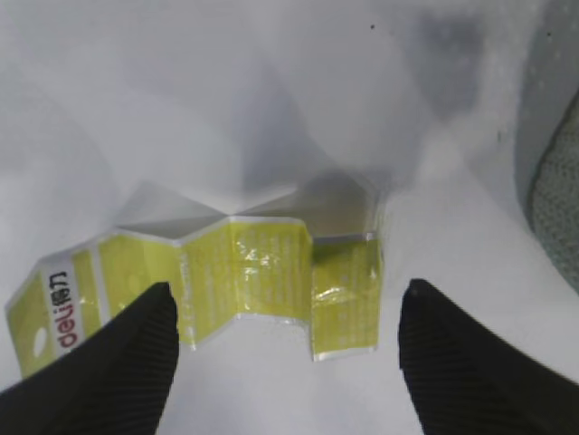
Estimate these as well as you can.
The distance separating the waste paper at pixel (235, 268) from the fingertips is 3 cm.
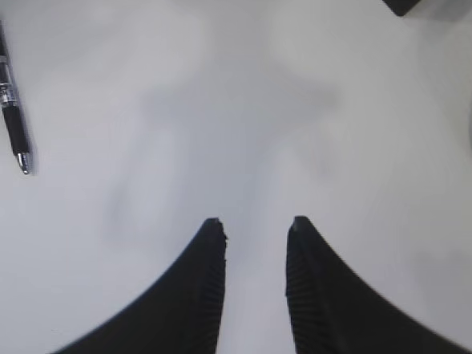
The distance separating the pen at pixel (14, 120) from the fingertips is 27 cm.
